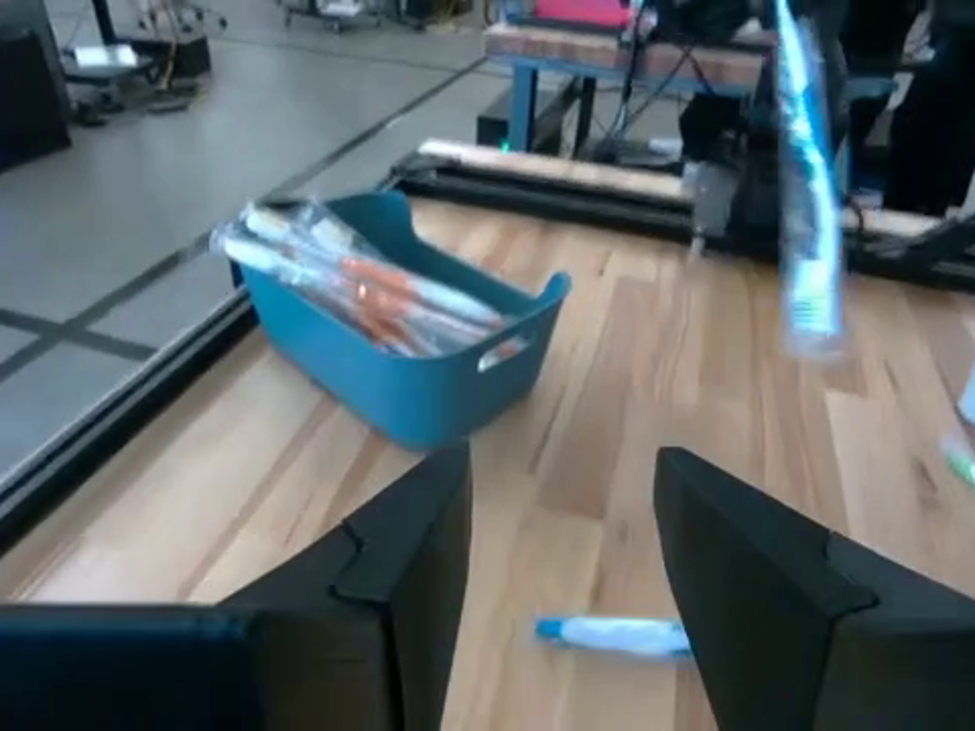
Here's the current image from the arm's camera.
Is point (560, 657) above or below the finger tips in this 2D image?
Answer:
below
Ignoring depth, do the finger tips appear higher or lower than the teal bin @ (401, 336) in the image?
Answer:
lower
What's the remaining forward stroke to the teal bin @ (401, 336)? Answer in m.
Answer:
0.293
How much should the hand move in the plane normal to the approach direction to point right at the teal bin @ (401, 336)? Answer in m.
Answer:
left: 0.076, down: 0.063
